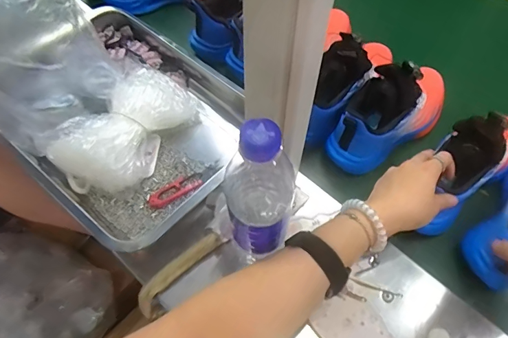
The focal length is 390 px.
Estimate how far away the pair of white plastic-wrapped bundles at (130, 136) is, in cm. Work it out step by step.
Endpoints: (69, 185), (177, 83)
Physical span ≈ 18.7 cm
Span in the image = sqrt((177 - 69)^2 + (185 - 83)^2) = 149 px
Distance from the camera = focal length * physical span / span in the image = 390 * 18.7 / 149 = 48.9 cm
